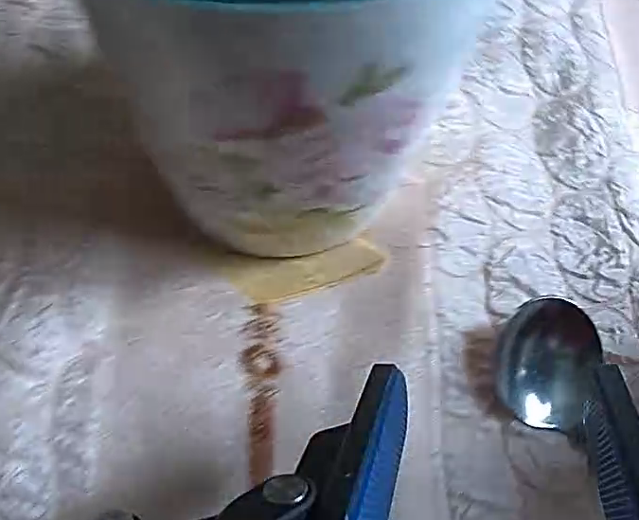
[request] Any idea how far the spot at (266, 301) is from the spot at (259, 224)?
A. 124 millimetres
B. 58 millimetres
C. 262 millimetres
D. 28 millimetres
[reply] D.
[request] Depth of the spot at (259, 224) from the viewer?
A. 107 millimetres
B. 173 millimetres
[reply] B.
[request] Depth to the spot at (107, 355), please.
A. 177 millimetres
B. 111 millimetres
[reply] A.
